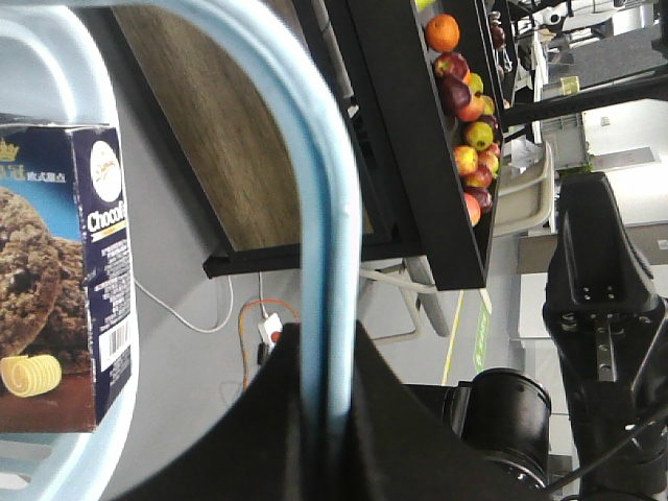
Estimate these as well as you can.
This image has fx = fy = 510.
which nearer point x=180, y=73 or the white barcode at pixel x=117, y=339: the white barcode at pixel x=117, y=339
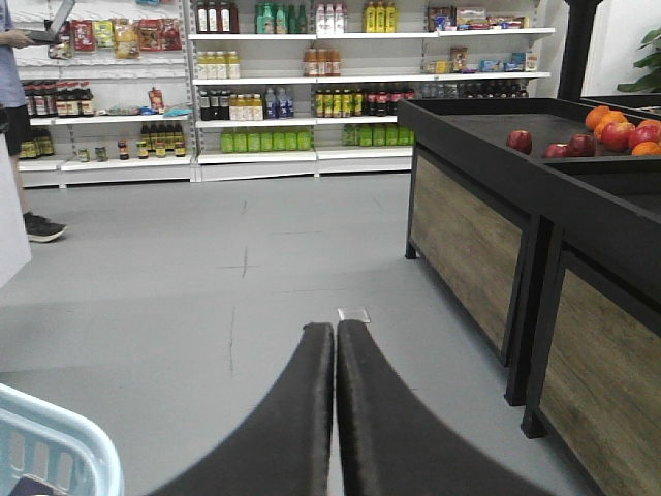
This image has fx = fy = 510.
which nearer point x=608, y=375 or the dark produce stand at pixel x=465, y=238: point x=608, y=375
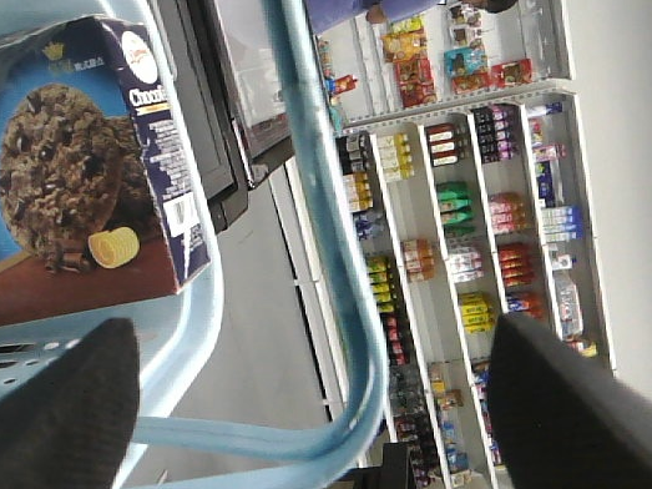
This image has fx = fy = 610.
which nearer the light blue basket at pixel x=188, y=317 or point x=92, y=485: point x=92, y=485
